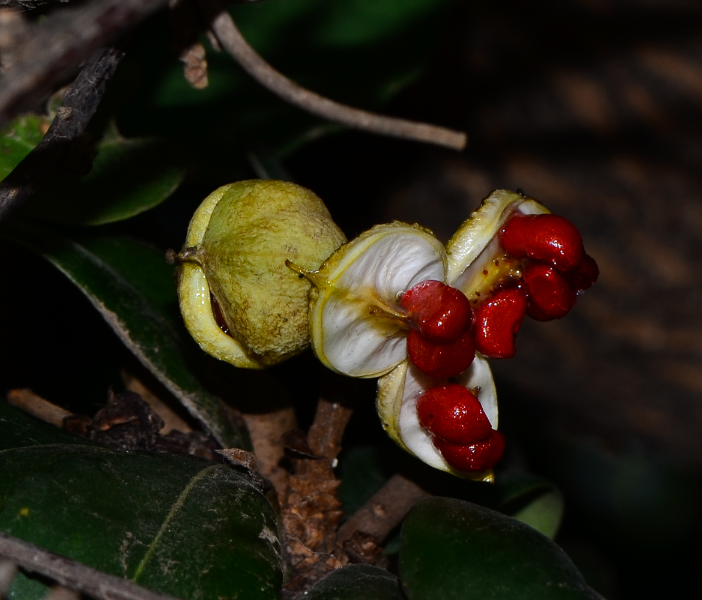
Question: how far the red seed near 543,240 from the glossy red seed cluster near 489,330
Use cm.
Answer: That's roughly 0.7 cm.

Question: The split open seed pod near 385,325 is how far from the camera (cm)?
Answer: It's 8.0 cm away.

